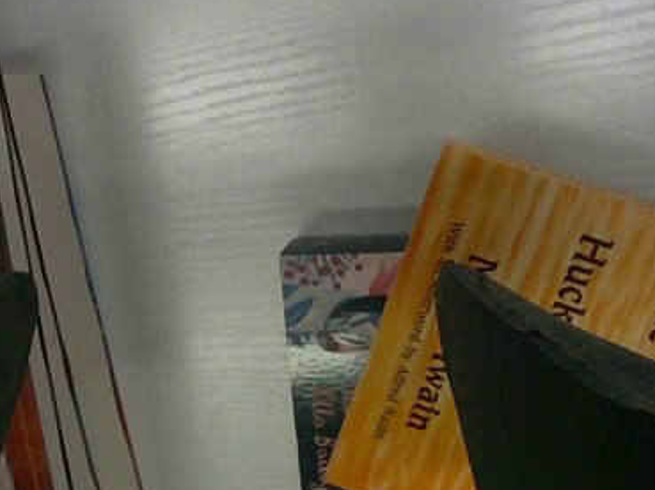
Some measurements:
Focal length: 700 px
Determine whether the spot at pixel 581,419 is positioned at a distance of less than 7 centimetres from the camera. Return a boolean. false
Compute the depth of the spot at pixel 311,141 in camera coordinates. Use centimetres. approx. 23.1 centimetres
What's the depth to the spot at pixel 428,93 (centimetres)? approx. 22.0 centimetres
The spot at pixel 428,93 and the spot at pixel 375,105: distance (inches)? approx. 0.7 inches
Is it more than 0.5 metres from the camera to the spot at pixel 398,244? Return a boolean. false
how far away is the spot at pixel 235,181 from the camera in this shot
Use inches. approx. 9.5 inches
